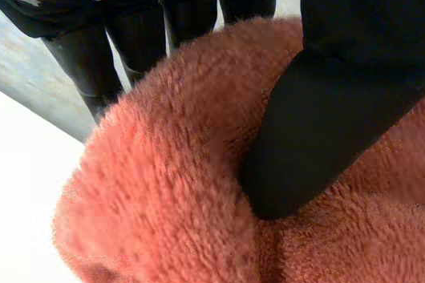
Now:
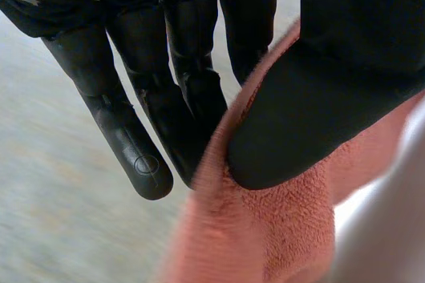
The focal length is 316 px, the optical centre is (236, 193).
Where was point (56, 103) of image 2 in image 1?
out of view
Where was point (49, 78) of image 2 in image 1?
out of view
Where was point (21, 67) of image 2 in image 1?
out of view
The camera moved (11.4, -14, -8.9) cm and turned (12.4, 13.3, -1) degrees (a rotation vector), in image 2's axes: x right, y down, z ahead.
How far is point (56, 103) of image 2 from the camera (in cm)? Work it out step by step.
Match in image 1: out of view, so can't triangulate
Depth: about 57.8 cm
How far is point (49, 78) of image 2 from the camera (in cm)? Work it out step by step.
Match in image 1: out of view, so can't triangulate
Depth: about 57.4 cm
